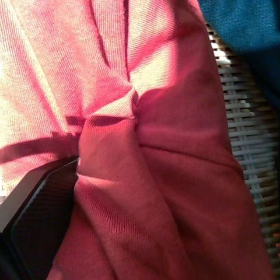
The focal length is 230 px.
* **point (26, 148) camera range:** 0.10 m
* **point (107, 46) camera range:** 0.11 m
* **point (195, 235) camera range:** 0.09 m
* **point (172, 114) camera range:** 0.10 m
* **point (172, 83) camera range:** 0.10 m
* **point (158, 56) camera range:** 0.11 m
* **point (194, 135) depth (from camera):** 0.10 m
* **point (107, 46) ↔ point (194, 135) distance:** 0.06 m
